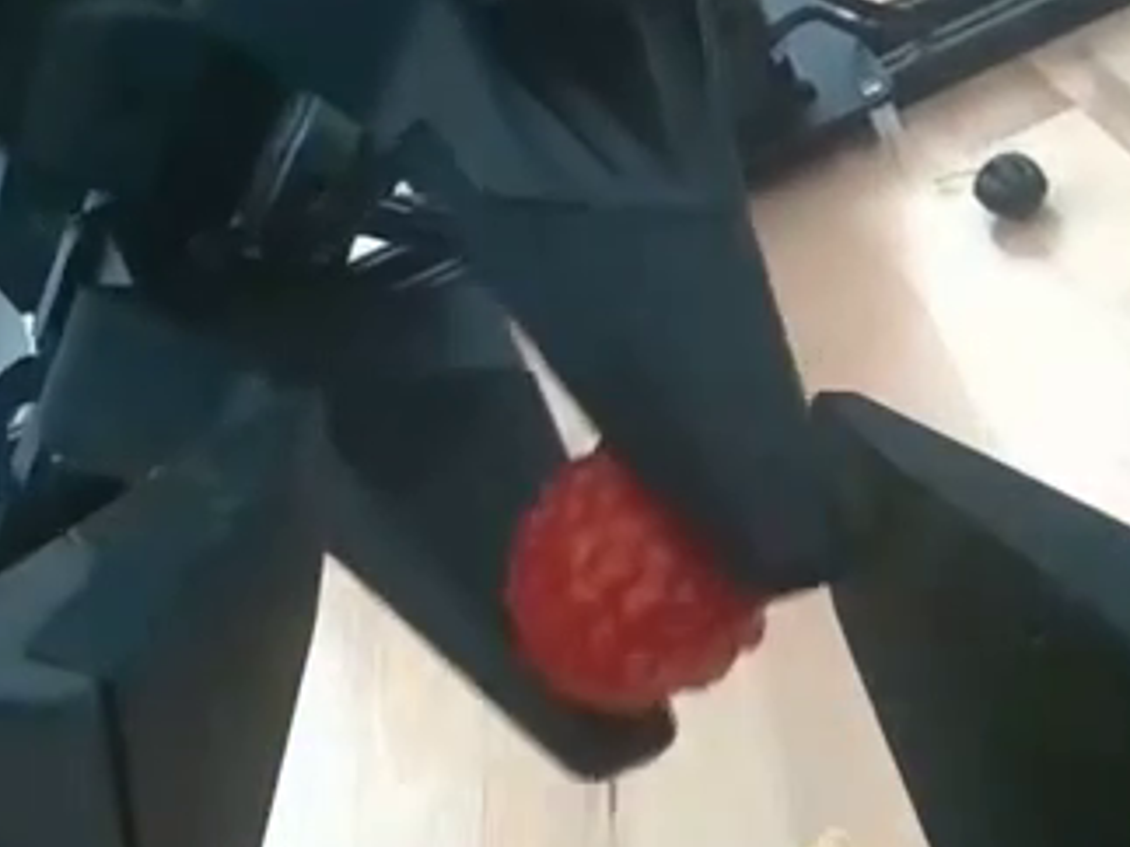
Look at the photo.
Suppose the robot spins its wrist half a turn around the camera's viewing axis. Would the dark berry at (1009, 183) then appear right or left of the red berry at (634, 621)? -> left
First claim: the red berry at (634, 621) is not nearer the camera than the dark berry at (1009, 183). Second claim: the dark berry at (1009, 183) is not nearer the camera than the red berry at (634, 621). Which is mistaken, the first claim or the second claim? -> the first claim
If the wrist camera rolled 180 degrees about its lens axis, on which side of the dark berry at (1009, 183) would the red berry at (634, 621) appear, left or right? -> right
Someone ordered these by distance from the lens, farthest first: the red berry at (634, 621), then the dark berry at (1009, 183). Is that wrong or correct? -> wrong
